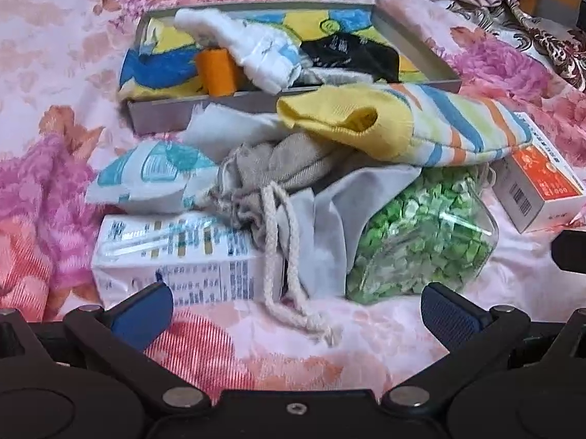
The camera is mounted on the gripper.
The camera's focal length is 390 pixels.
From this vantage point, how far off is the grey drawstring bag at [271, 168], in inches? About 8.3 in.
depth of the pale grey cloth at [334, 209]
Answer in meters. About 0.213 m.
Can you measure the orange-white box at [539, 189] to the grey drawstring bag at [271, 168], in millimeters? About 227 mm.
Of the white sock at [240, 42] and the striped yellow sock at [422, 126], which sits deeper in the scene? The white sock.
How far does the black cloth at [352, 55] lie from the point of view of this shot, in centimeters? About 35.0 cm.
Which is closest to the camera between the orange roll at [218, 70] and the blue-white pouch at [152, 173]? The blue-white pouch.
